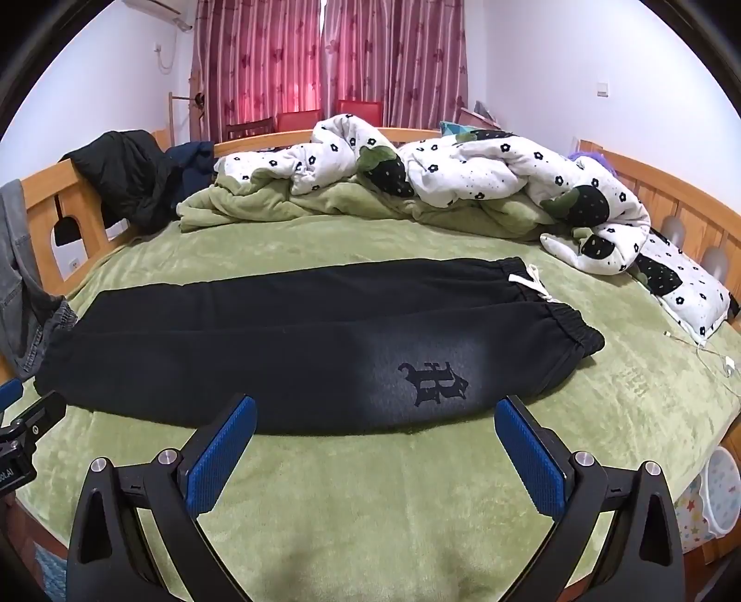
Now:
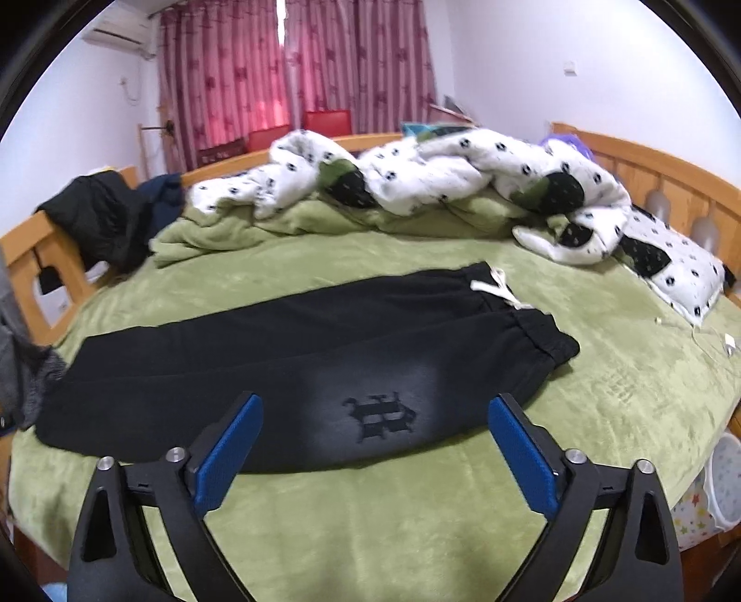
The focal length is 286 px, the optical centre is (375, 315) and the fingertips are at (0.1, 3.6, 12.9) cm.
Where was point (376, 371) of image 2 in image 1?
[426, 342]
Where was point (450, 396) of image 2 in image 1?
[497, 371]
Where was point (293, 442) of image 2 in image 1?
[348, 403]
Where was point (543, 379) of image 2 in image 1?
[574, 365]
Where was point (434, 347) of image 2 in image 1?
[478, 326]
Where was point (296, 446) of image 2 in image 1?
[352, 406]
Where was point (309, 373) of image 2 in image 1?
[359, 338]
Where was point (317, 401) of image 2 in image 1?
[371, 364]
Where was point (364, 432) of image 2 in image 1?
[420, 396]
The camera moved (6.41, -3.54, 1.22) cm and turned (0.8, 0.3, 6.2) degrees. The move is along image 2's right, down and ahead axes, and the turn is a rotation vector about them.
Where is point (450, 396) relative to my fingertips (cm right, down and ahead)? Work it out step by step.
In image 1: (497, 371)
Lens distortion: too large to triangulate
Estimated depth ≈ 29.2 cm
Right of the camera ≈ 8.1 cm
Down from the camera ≈ 8.8 cm
From the fingertips = (right, down, depth) − fingertips = (8.1, 8.8, 29.2) − (0.1, 3.6, 12.9) = (8.0, 5.2, 16.3) cm
Between the fingers? no
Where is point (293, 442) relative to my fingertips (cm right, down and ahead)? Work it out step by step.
In image 1: (348, 403)
Lens distortion: too large to triangulate
Estimated depth ≈ 26.2 cm
Right of the camera ≈ -8.3 cm
Down from the camera ≈ 12.9 cm
From the fingertips = (right, down, depth) − fingertips = (-8.3, 12.9, 26.2) − (0.1, 3.6, 12.9) = (-8.4, 9.3, 13.3) cm
Between the fingers? no
